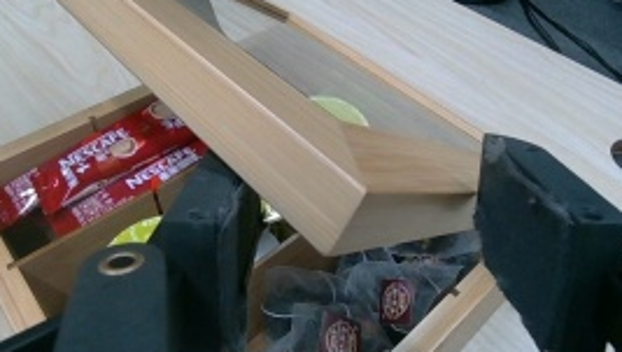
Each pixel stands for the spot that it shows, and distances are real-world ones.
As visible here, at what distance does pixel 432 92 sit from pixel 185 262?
1.294ft

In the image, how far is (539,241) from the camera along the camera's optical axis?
0.252 feet

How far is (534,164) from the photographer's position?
85mm

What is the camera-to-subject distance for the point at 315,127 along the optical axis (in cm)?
8.5

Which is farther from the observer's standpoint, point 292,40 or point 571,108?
point 571,108

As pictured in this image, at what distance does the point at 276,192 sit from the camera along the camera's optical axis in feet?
0.257

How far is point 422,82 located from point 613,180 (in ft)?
0.559

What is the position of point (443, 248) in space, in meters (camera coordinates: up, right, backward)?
(-0.037, 0.069, -0.263)

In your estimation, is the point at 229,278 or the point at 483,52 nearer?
the point at 229,278

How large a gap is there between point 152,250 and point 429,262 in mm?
207

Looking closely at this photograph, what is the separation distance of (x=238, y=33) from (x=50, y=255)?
173 mm

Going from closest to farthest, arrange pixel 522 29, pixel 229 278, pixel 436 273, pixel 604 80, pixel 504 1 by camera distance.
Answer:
pixel 229 278 < pixel 436 273 < pixel 604 80 < pixel 522 29 < pixel 504 1

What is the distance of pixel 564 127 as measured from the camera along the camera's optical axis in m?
0.413

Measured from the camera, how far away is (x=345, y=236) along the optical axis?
0.245ft

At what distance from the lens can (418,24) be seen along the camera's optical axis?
0.511m

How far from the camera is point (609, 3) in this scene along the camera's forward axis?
1796mm

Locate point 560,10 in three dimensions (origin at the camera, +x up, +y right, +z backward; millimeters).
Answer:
(594, 897, -1750)

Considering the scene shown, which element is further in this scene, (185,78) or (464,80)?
(464,80)

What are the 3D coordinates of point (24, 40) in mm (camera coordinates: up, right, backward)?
(126, -267, -470)

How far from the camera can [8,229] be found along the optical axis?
0.868 ft

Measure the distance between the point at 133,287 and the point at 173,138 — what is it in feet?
0.749

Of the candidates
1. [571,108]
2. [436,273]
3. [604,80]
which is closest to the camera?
[436,273]
